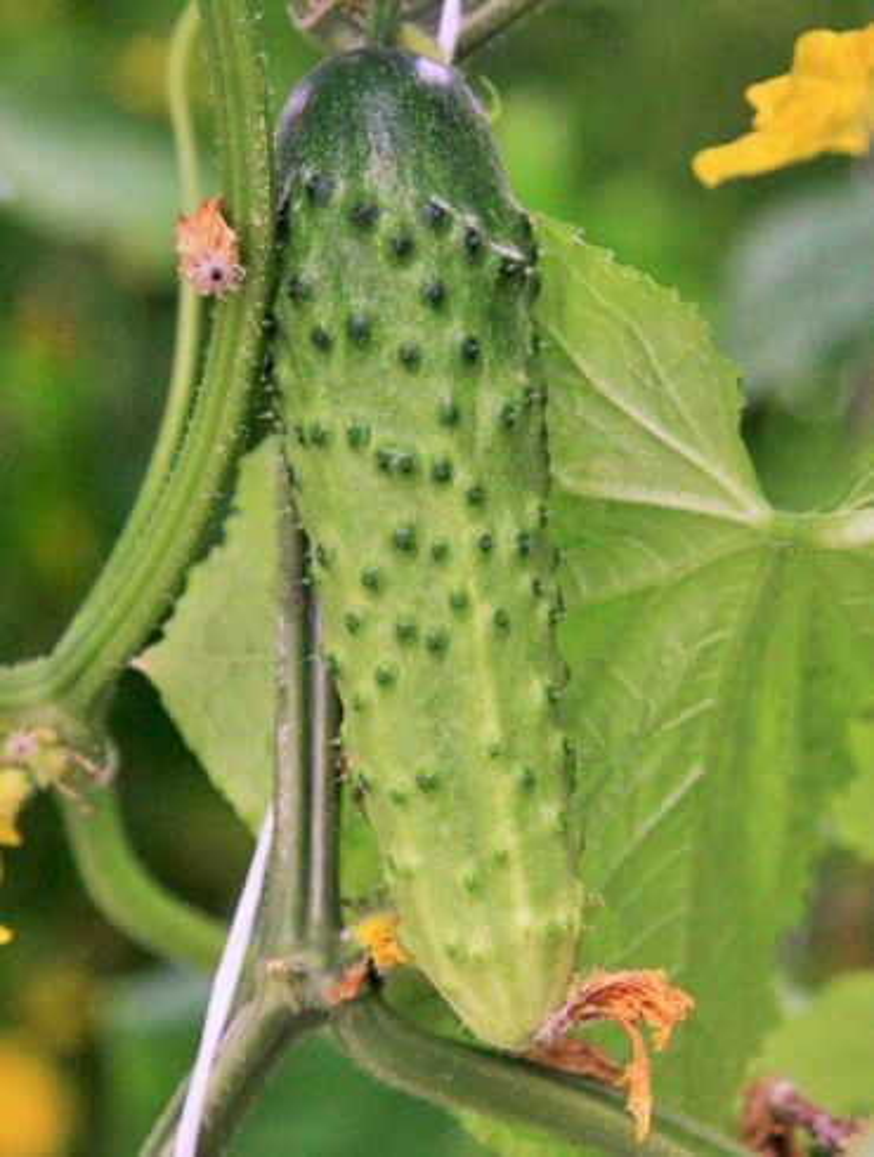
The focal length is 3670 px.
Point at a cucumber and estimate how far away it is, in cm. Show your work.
Pixel: (431, 518)
Edge pixels: (367, 50), (509, 1049)
Span in pixels = sqrt((509 - 367)**2 + (1049 - 50)**2) = 1009 px
Actual span ~ 11.3 cm
Distance = focal length * actual span / span in pixels = 3670 * 11.3 / 1009 = 41.1 cm
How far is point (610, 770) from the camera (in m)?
0.47
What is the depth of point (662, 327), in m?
0.44
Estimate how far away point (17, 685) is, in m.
0.46
